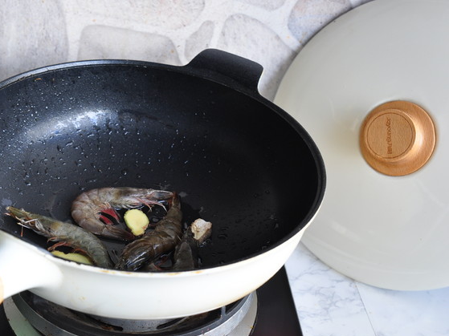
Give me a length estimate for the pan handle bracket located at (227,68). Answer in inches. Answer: About 2.3 in
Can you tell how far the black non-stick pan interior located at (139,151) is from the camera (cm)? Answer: About 71.0 cm
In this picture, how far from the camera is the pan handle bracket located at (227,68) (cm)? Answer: About 68.2 cm
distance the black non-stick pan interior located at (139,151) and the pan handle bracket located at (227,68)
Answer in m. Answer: About 0.107 m
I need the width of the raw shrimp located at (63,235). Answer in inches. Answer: About 1.0 in
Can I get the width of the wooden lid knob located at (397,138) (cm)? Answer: About 6.0 cm
